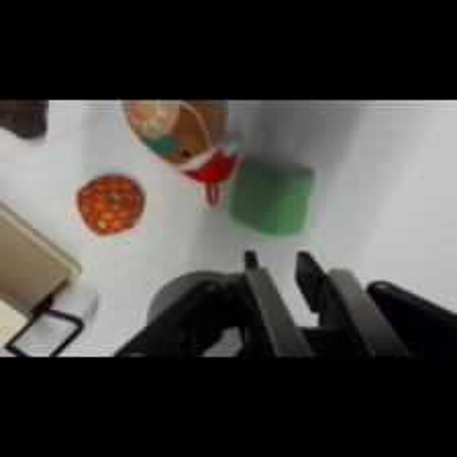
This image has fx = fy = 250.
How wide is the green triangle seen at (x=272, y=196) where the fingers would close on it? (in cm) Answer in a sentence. For the green triangle seen at (x=272, y=196), the width is 9.1 centimeters.
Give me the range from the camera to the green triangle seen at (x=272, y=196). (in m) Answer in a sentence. Looking through the camera, the green triangle seen at (x=272, y=196) is about 0.283 meters away.
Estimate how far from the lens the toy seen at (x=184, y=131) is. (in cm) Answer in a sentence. The camera is separated from the toy seen at (x=184, y=131) by 22.6 centimeters.
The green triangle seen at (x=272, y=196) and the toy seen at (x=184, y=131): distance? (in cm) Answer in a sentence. The distance separating the green triangle seen at (x=272, y=196) and the toy seen at (x=184, y=131) is roughly 11.9 centimeters.
